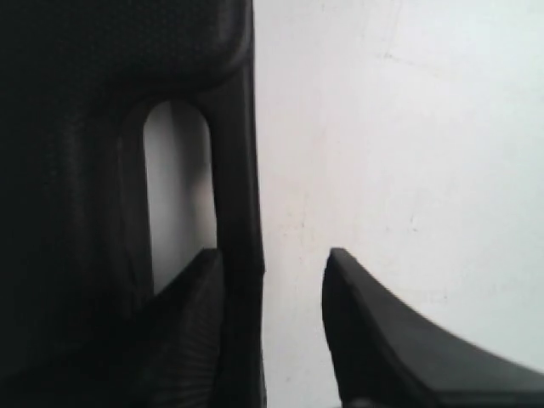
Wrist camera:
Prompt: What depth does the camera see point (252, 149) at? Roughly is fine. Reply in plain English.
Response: Close to 12 centimeters.

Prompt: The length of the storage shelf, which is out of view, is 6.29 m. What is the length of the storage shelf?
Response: The length of the storage shelf is 6.29 m.

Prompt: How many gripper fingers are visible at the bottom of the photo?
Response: There are two gripper fingers visible.

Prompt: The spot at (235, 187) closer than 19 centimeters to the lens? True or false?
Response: True

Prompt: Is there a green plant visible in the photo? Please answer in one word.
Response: No

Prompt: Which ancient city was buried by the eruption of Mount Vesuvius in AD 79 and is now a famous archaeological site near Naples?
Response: Pompeii

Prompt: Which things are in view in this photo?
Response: A black object with a rounded slot, a pale surface and dark gripper fingers are in view.

